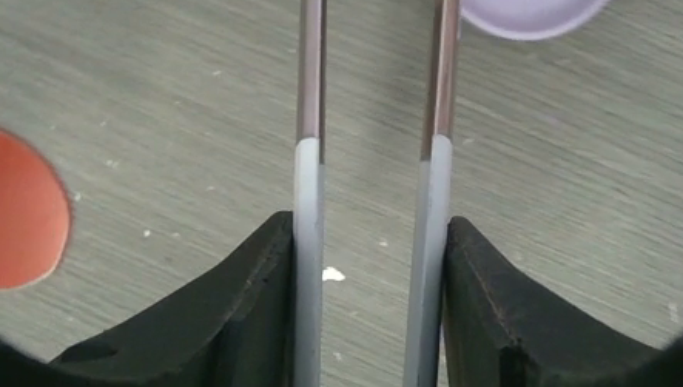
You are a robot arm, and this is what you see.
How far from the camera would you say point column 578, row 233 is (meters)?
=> The depth is 0.27 meters.
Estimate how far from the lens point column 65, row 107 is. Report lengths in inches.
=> Roughly 11 inches from the viewpoint.
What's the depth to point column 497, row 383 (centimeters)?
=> Its depth is about 7 centimeters.
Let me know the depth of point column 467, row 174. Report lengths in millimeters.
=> Somewhere near 269 millimeters.
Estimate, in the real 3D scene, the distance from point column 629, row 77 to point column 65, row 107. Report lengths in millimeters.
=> The distance is about 234 millimeters.
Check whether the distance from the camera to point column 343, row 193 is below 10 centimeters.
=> Nope.
